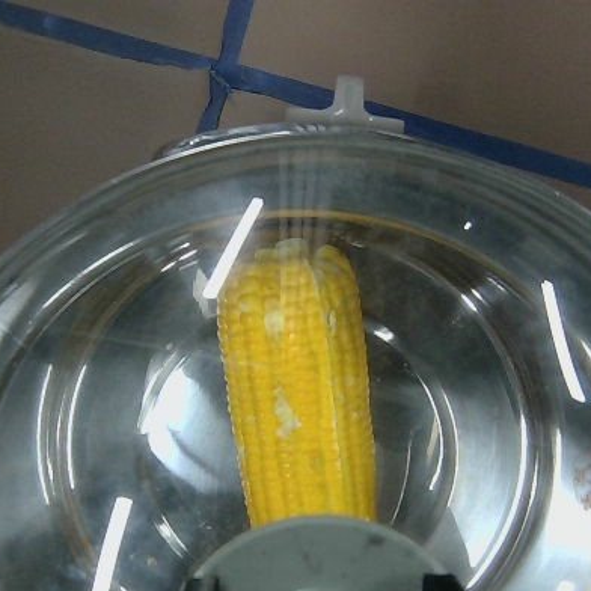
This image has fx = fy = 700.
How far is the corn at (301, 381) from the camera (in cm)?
25.0
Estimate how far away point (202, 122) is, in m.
0.308
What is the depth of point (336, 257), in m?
0.238
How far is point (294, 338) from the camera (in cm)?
23.2
